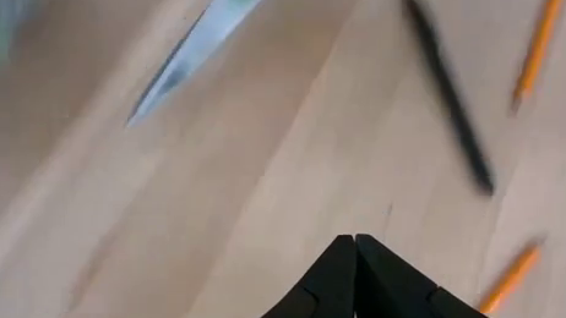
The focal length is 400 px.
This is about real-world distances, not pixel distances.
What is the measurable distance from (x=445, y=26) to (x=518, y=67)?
0.061 metres

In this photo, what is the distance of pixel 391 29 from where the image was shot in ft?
0.825

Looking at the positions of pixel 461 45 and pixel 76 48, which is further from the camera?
pixel 461 45

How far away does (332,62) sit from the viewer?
0.236m

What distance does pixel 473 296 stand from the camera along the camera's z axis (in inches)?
8.61

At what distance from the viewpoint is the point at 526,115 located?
0.259 meters

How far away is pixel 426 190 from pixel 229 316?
0.431 feet

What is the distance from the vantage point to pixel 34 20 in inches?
8.07

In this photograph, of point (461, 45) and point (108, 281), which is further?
point (461, 45)

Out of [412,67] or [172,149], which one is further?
[412,67]

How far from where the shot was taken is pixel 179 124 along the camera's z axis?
207mm

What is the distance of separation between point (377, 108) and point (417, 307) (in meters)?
0.184

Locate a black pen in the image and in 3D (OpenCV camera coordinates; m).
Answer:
(449, 89), at (0.106, -0.044, 0.250)

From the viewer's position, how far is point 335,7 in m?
0.246

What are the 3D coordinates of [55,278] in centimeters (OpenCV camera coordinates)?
(-10.0, 5.3, 17.8)

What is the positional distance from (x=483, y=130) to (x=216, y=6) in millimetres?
179

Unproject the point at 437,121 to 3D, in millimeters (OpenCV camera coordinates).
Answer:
(96, -23, 242)

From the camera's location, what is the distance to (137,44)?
213 mm
